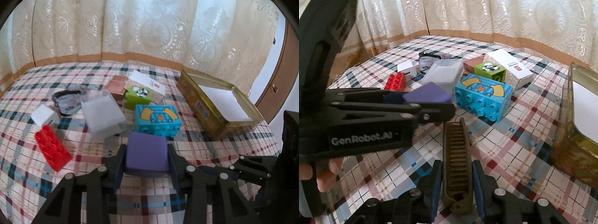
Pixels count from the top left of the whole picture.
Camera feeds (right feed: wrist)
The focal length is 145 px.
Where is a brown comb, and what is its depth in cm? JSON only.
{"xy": [457, 158], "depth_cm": 12.2}
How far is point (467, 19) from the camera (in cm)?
36.9
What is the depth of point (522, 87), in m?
0.213
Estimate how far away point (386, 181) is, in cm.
13.1
